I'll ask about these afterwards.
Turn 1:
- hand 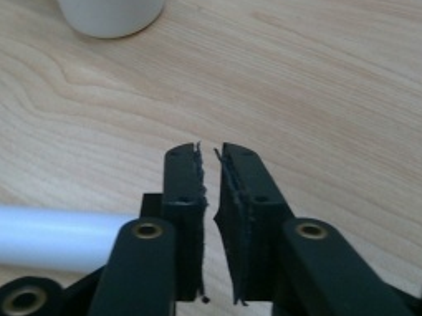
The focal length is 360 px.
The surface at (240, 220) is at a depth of 8.1 cm.
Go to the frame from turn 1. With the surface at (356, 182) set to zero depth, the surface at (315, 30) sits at 5.5 cm.
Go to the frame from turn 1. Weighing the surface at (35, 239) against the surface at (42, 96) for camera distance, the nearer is the surface at (35, 239).
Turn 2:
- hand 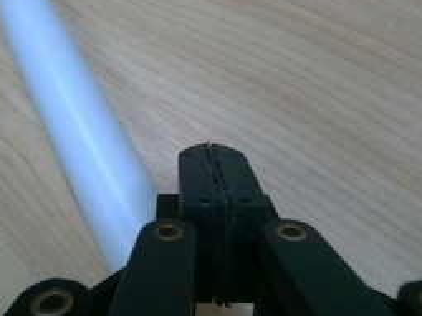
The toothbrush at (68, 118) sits 12.7 cm from the camera.
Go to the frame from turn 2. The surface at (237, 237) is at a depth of 7.8 cm.
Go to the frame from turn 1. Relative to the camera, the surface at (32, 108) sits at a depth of 20.0 cm.
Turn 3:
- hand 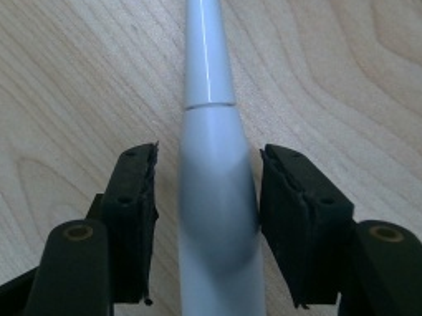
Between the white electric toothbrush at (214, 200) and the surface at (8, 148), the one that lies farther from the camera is the surface at (8, 148).
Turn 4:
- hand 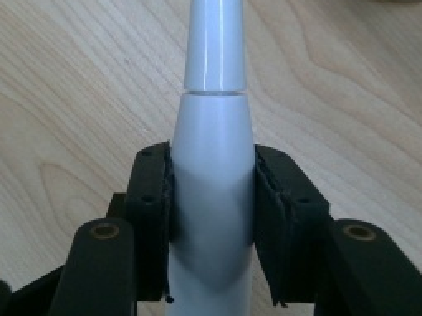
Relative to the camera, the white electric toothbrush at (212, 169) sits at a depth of 8.9 cm.
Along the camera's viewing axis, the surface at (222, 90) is 8.8 cm out.
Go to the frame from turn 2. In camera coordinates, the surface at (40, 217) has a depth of 12.6 cm.
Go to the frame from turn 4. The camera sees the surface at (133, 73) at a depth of 15.7 cm.
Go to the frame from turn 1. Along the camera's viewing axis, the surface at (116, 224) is 14.5 cm out.
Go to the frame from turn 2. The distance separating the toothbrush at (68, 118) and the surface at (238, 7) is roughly 9.0 cm.
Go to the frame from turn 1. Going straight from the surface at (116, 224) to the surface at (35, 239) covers 3.4 cm.
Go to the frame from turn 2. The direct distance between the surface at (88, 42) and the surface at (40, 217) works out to 7.8 cm.
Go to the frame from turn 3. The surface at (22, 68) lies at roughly 11.8 cm from the camera.
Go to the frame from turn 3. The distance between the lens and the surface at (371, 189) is 12.3 cm.
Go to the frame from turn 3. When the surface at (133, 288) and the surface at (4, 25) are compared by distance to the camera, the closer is the surface at (133, 288).
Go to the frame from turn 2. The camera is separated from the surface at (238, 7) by 16.1 cm.
